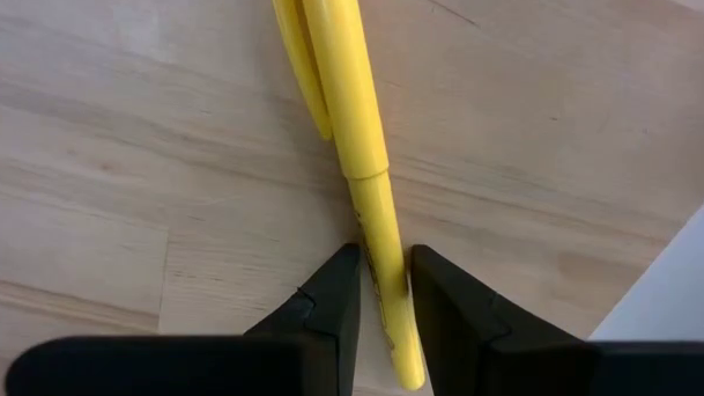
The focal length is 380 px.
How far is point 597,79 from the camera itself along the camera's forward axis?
0.079 m

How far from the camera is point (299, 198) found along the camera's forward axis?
3.60 inches

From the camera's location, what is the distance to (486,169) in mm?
88

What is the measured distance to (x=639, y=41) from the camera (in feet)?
0.250

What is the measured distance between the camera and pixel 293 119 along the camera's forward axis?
0.274 ft

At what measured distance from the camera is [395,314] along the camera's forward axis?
98 millimetres

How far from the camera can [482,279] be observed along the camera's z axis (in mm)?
101

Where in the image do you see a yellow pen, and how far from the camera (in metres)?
(346, 103), 0.073 metres

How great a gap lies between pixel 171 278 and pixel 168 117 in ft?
0.145

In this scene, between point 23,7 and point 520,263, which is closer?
point 23,7

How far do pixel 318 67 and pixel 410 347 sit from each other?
0.254 feet

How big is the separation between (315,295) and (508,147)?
0.178 ft

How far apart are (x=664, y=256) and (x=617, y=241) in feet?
0.044

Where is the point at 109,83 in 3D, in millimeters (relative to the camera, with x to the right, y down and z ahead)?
(-53, -25, 81)

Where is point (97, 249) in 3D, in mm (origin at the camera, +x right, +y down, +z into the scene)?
(-67, 13, 98)

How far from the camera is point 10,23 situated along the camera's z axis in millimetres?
76

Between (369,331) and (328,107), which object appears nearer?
(328,107)
